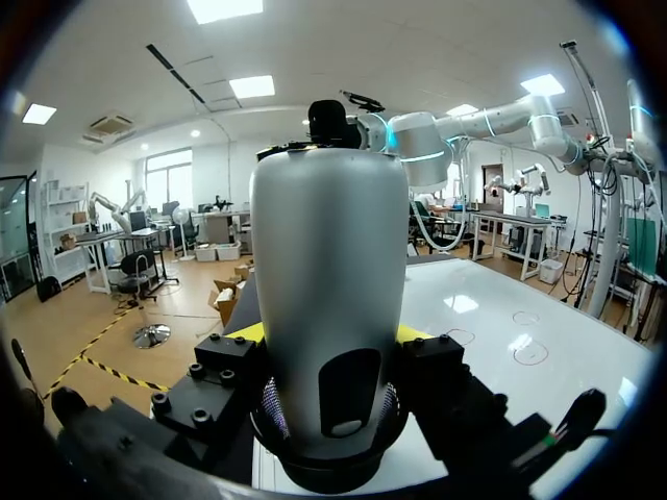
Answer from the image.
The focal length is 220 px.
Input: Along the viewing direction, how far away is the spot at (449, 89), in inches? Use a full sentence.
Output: In camera coordinates, the spot at (449, 89) has a depth of 92.4 inches.
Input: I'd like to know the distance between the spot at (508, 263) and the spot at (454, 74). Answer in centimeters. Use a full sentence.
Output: A straight line from the spot at (508, 263) to the spot at (454, 74) would be 292.0 centimeters long.
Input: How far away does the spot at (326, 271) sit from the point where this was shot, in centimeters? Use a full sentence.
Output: The camera sees the spot at (326, 271) at a depth of 6.5 centimeters.
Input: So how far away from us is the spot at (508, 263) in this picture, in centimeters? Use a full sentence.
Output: The spot at (508, 263) appears at a camera distance of 269.2 centimeters.
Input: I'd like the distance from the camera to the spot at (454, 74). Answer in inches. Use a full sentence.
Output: From the viewpoint of this photo, the spot at (454, 74) is 75.2 inches away.
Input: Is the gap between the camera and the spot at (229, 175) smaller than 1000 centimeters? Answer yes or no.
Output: Yes.
